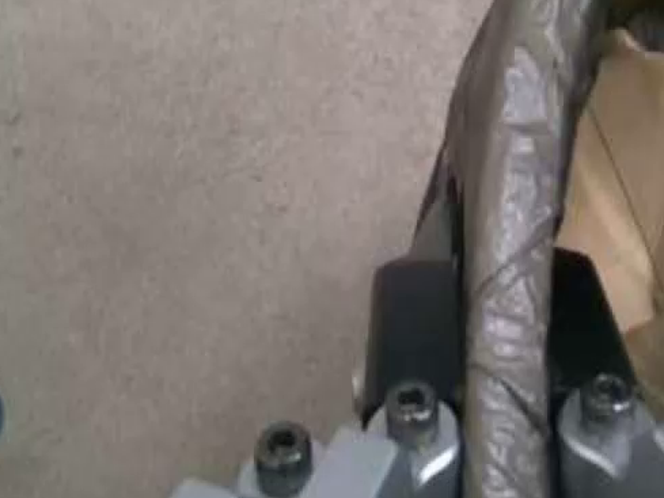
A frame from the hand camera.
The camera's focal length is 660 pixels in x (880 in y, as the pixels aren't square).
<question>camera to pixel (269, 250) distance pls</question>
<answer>Depth: 412mm.</answer>
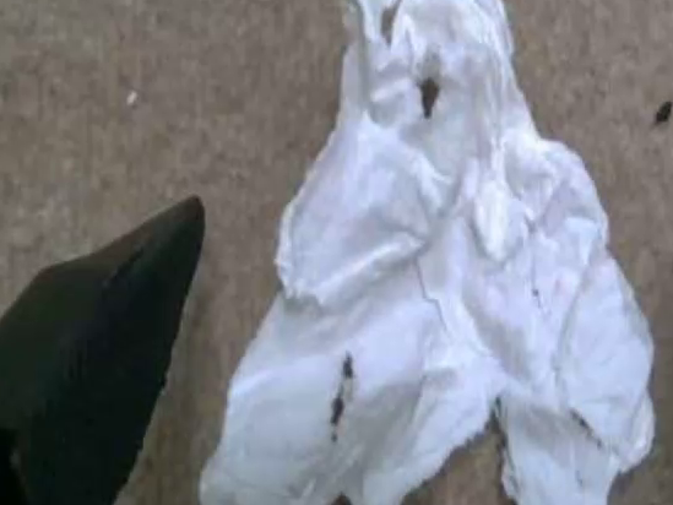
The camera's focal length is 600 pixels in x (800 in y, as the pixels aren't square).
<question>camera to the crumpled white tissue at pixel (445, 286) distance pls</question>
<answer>Depth: 117mm.</answer>
